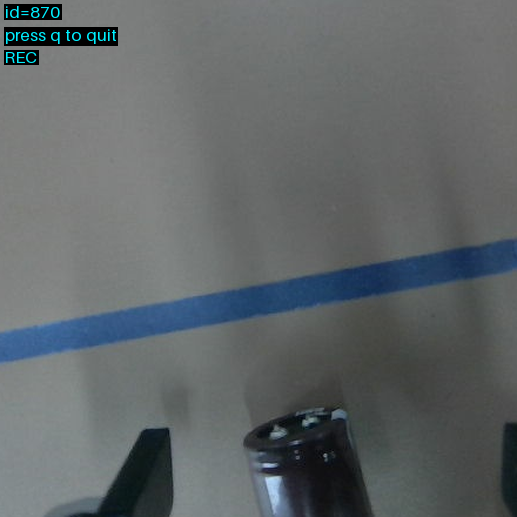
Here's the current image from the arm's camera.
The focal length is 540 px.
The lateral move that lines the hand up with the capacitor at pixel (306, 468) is 0.8 centimeters to the left.
